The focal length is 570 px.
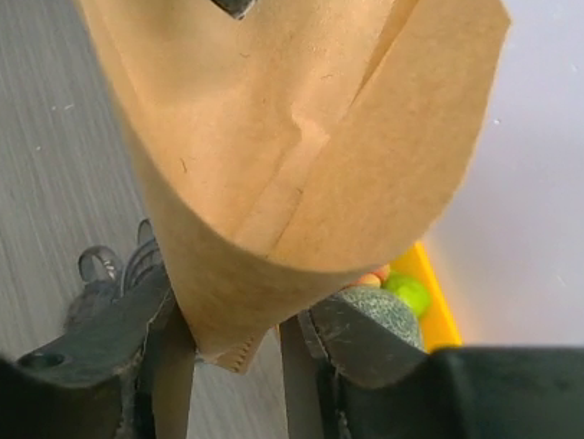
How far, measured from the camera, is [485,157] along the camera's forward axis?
70.2 cm

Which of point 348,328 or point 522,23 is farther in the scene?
point 522,23

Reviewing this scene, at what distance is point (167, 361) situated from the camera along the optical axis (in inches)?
3.59

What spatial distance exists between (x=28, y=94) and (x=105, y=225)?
17.0 centimetres

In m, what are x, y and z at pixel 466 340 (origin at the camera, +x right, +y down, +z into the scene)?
(0.229, 0.158, 0.768)

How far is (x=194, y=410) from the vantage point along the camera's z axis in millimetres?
580

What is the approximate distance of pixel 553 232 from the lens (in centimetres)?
65.8

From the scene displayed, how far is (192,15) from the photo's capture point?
12.8 centimetres

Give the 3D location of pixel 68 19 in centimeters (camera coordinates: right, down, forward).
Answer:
(-27.4, -24.5, 65.8)

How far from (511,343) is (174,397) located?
0.697m

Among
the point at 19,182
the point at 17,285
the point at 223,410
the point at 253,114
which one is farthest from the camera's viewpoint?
the point at 223,410

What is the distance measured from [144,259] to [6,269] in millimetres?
179

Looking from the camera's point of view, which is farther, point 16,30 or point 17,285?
point 16,30

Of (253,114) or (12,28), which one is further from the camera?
(12,28)

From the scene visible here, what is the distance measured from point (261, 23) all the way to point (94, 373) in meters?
0.098

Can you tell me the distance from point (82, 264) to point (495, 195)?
1.589 ft

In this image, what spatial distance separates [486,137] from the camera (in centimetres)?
69.5

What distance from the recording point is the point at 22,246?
535 millimetres

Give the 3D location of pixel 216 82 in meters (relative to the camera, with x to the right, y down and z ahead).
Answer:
(-0.018, -0.033, 0.135)

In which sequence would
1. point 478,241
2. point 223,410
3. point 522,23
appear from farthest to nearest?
point 478,241, point 522,23, point 223,410

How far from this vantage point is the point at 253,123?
0.450ft

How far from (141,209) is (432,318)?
40.7 cm

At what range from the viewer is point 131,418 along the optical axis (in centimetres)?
6.7
